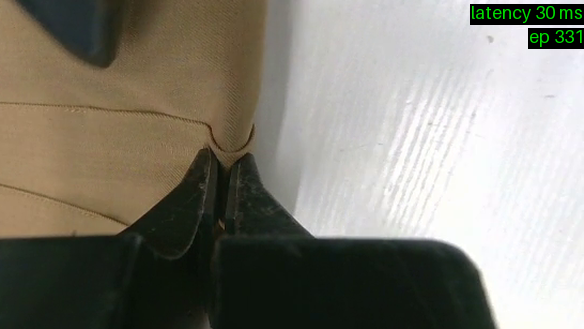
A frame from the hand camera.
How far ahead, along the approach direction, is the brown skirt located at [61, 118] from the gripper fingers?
0.028m

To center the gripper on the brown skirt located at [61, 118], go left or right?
Left

